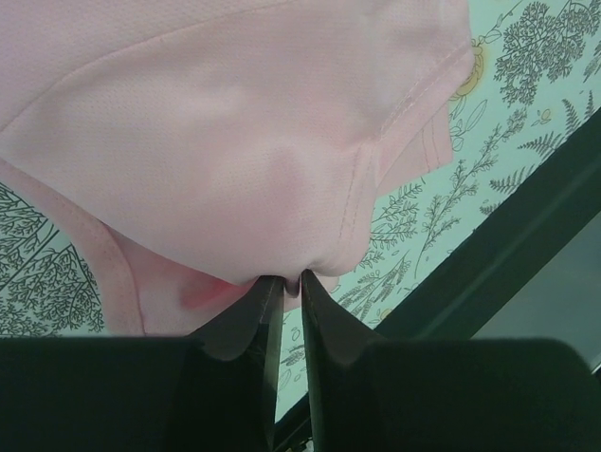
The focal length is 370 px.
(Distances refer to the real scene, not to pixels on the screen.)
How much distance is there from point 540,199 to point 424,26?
0.692 ft

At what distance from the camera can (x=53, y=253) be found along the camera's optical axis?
0.149 meters

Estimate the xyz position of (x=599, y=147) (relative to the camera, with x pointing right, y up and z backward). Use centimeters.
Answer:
(24.1, 6.3, -30.1)

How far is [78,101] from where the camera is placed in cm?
11.2

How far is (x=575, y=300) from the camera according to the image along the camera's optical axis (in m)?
0.438

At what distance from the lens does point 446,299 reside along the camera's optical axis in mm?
302

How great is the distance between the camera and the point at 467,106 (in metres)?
0.215

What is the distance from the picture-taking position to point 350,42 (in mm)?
140

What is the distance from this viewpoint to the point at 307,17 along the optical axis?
0.130m

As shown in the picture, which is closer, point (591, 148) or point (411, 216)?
point (411, 216)

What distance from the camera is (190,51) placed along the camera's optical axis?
119 millimetres

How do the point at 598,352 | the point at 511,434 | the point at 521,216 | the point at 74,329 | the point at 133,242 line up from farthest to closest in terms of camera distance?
the point at 598,352, the point at 521,216, the point at 74,329, the point at 133,242, the point at 511,434

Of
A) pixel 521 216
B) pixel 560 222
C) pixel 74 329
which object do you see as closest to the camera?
pixel 74 329

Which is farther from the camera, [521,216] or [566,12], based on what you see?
[521,216]

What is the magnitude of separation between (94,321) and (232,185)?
10.1cm

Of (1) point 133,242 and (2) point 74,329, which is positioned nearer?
(1) point 133,242

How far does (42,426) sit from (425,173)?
0.722 feet

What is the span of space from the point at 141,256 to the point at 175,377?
0.408 ft

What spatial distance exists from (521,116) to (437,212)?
81 mm

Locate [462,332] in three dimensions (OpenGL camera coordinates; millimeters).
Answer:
(149, -98, -342)

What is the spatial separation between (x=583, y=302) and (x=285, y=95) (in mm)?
486

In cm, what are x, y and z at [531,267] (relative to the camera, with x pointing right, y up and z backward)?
(21.4, -3.8, -34.4)

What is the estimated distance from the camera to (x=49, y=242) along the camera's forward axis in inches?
5.75
